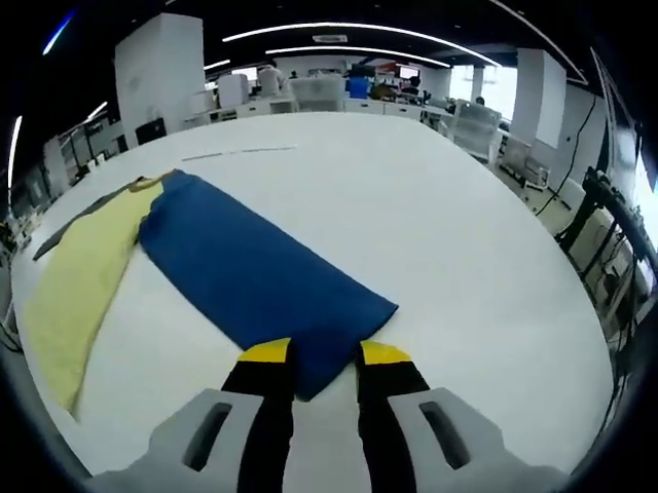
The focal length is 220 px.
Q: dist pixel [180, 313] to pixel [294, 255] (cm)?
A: Approximately 10.1cm
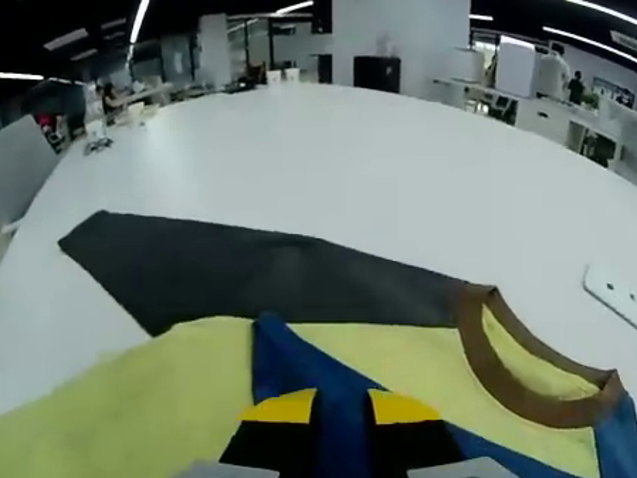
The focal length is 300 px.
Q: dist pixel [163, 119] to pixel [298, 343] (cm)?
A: Approximately 102.7cm
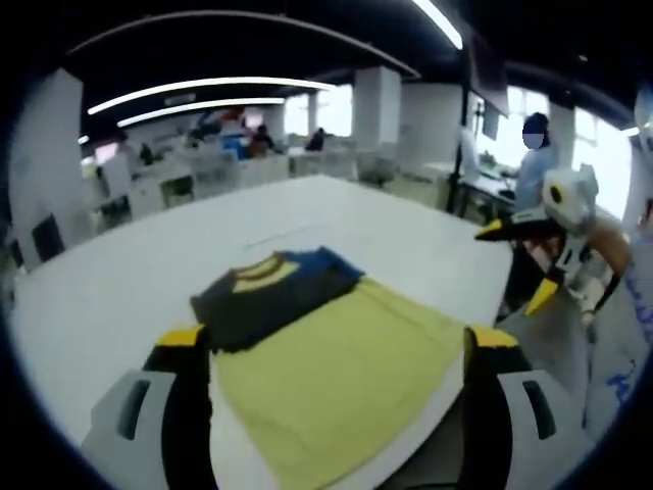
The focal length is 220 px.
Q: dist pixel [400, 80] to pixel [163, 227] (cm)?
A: Approximately 508.1cm
